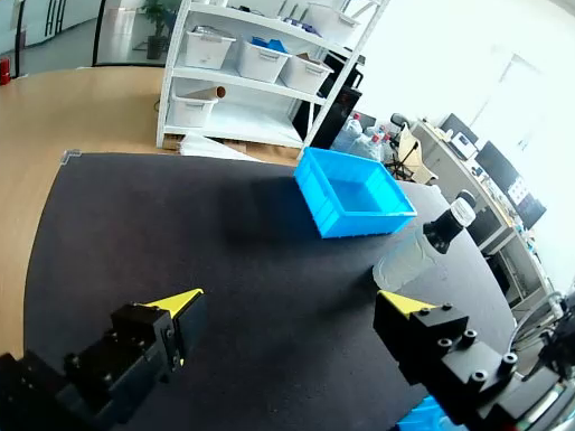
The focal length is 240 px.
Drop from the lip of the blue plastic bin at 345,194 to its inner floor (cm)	7
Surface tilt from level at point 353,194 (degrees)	1
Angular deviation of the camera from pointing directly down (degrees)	47
